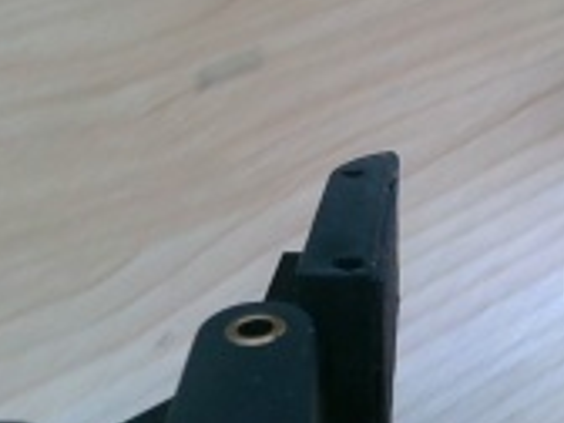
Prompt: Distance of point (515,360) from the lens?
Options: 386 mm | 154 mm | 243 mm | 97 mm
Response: 154 mm

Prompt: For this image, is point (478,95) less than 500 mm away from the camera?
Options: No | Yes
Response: Yes

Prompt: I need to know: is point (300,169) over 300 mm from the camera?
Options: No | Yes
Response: No

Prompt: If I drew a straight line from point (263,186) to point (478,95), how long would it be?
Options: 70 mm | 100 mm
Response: 70 mm

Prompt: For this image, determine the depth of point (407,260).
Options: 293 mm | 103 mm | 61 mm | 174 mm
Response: 174 mm

